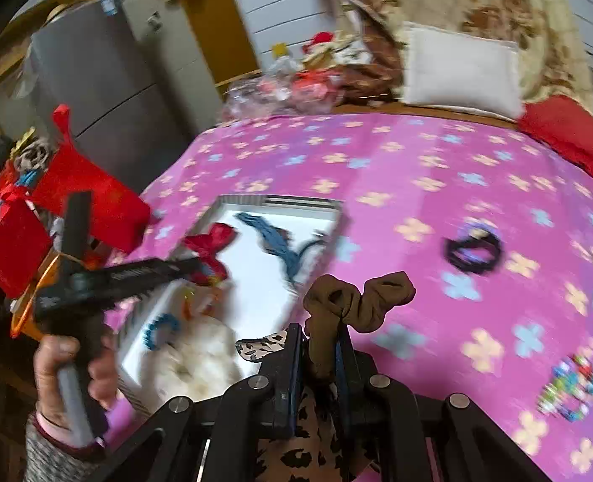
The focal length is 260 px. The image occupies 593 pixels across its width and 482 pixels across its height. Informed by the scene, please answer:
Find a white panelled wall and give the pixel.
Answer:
(292, 4)

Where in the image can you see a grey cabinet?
[98,80]

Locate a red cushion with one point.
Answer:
(579, 144)

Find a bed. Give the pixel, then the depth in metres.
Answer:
[415,164], 0.397 metres

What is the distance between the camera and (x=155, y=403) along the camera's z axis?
0.669ft

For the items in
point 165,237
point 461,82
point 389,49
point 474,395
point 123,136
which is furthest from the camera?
point 123,136

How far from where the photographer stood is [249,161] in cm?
58.2

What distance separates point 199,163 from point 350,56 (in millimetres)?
632

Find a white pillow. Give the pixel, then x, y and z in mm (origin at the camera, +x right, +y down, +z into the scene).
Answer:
[461,72], at (488, -540, 555)

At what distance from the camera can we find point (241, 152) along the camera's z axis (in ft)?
2.10

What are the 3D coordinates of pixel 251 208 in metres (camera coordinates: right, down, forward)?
(-0.073, -0.052, 0.411)

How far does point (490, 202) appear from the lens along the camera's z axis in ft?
0.96

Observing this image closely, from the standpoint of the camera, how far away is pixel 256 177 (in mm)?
510

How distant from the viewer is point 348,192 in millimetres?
388

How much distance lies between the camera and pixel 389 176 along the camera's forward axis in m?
0.39

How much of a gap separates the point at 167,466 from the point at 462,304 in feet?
0.87

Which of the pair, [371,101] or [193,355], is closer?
[193,355]

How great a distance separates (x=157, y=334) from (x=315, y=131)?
1.790 feet

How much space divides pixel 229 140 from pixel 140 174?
79.5 cm

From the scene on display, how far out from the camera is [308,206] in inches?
13.82

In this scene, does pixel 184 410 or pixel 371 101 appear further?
pixel 371 101

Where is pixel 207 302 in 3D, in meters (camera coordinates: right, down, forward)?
(-0.114, 0.075, 0.310)
